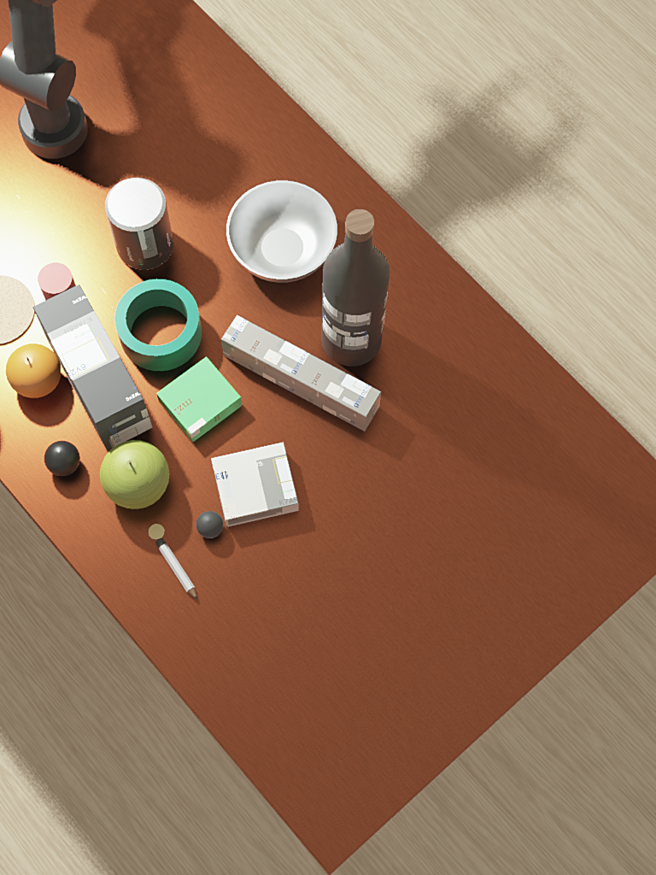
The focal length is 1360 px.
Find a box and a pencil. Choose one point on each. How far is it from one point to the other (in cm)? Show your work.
Box: at (254, 484), depth: about 161.3 cm
Pencil: at (176, 566), depth: about 159.8 cm
Offset in the image plane: about 13.3 cm
Depth offset = 161.3 - 159.8 = 1.5 cm
Distance = sqrt(offset in the image plane^2 + depth offset^2) = sqrt(13.3^2 + 1.5^2) = 13.4 cm
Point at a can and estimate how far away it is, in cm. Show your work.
Pixel: (139, 223)
Edge pixels: (111, 229), (168, 218)
Size in the image = sqrt((168 - 111)^2 + (229 - 218)^2) = 58 px
Physical size: about 7.2 cm
Depth = focal length * physical size / size in the image = 1360 * 7.2 / 58 = 168.8 cm
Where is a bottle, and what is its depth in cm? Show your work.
Pixel: (354, 294)
Edge pixels: (323, 286), (387, 289)
Size in the image = sqrt((387 - 323)^2 + (289 - 286)^2) = 64 px
Physical size: about 7.2 cm
Depth = focal length * physical size / size in the image = 1360 * 7.2 / 64 = 153.0 cm
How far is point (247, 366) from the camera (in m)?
1.688
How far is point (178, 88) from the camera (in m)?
1.834
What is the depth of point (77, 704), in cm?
232.7
